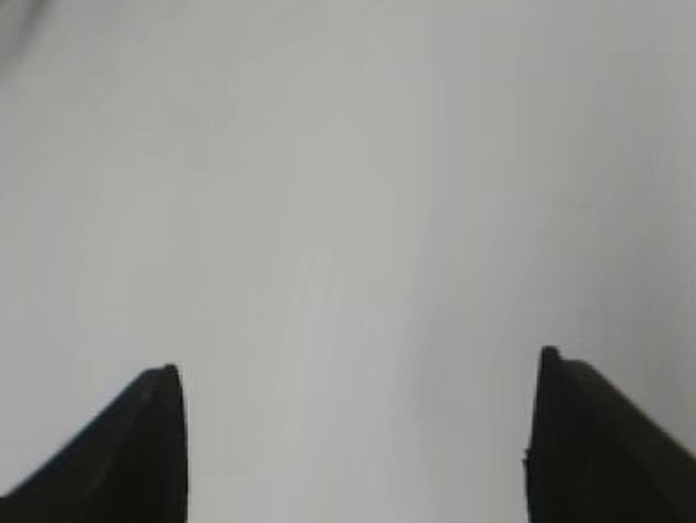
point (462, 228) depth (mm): 360
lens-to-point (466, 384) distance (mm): 341
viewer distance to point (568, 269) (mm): 348
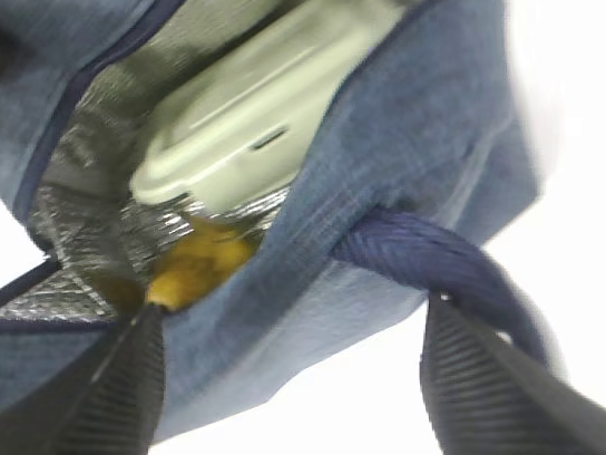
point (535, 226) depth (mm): 306
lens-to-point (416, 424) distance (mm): 317
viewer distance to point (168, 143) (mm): 252
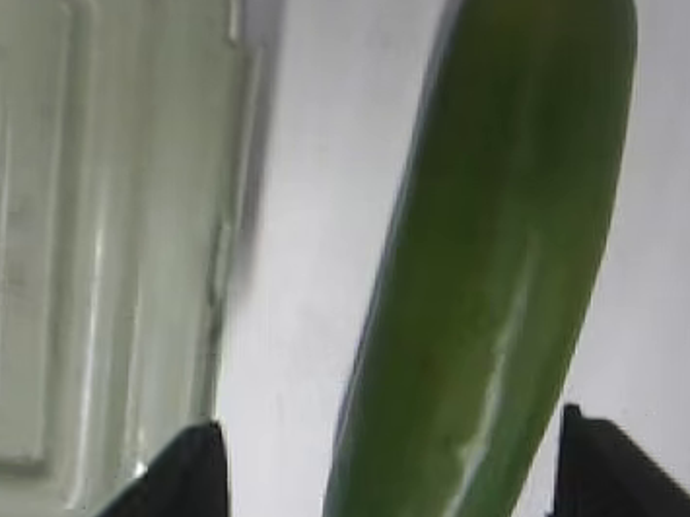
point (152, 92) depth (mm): 173
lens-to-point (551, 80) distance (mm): 191
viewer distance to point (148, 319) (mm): 185
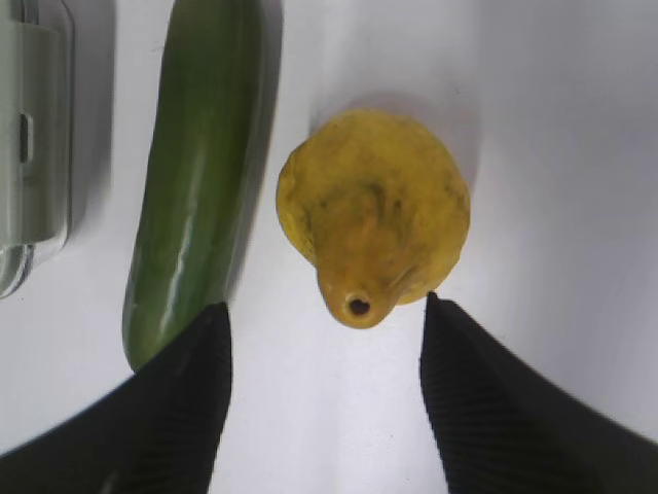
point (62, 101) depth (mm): 215
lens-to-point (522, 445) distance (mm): 74
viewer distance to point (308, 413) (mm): 248
